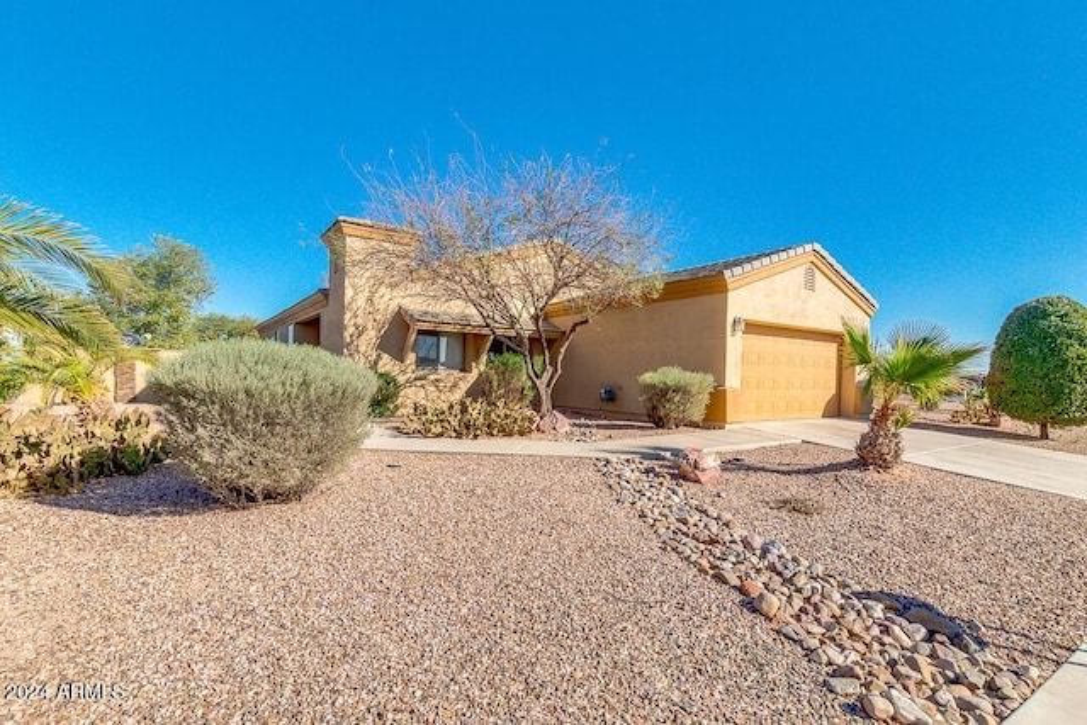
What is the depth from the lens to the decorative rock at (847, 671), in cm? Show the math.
Opposite edges: (832, 672), (863, 676)
Physical size across the view: about 18.9 cm
Size in the image = sqrt((863 - 832)^2 + (676 - 672)^2) = 31 px
Focal length: about 500 px
Depth = focal length * physical size / size in the image = 500 * 18.9 / 31 = 304.8 cm
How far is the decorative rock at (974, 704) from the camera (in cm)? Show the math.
Opposite edges: (955, 701), (992, 707)
Physical size across the view: about 20.7 cm
Size in the image = sqrt((992 - 955)^2 + (707 - 701)^2) = 37 px
Depth = focal length * physical size / size in the image = 500 * 20.7 / 37 = 279.7 cm
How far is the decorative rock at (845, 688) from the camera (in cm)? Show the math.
Opposite edges: (825, 686), (861, 688)
Physical size across the view: about 20.3 cm
Size in the image = sqrt((861 - 825)^2 + (688 - 686)^2) = 36 px
Depth = focal length * physical size / size in the image = 500 * 20.3 / 36 = 281.9 cm
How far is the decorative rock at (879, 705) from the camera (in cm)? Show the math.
Opposite edges: (861, 698), (893, 716)
Physical size across the view: about 19.8 cm
Size in the image = sqrt((893 - 861)^2 + (716 - 698)^2) = 37 px
Depth = focal length * physical size / size in the image = 500 * 19.8 / 37 = 267.6 cm
